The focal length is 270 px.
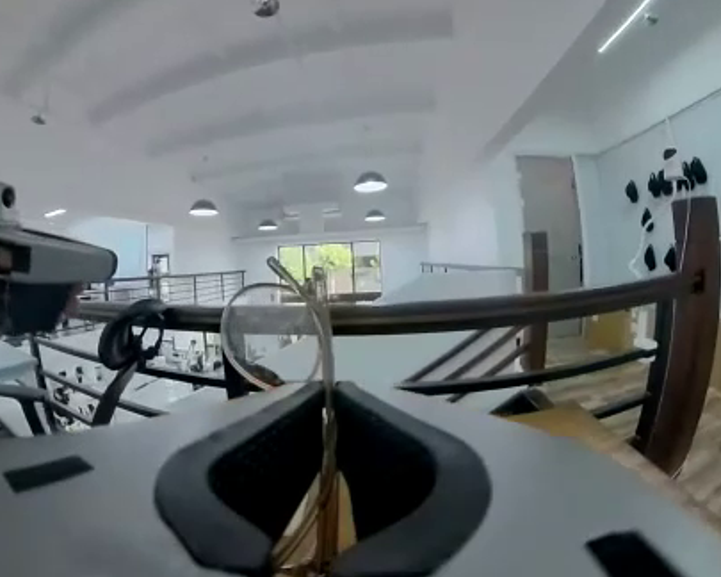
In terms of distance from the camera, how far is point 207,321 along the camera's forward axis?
2.339 ft

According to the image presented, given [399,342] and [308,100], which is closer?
[399,342]

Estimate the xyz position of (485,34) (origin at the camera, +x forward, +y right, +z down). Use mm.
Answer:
(1545, 1101, -2040)

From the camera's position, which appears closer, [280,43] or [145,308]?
[145,308]

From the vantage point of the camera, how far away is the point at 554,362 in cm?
237.5

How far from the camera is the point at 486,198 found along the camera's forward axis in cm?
293.3

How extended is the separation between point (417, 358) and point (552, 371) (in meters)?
1.528

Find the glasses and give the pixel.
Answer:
[273,335]

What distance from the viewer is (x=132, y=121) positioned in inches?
110.73

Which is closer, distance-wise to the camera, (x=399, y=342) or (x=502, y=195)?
(x=399, y=342)

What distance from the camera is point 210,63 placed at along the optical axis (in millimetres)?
2200

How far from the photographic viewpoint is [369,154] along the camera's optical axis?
15.902 ft

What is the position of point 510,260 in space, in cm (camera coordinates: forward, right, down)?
(288.1, 171.0, -27.5)

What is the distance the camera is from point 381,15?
191.3 cm

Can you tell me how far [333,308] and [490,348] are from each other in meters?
1.809

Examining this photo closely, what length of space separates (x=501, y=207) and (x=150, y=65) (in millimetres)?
4530

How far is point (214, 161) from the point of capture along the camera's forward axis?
174.32 inches

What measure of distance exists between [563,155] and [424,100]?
6.966ft
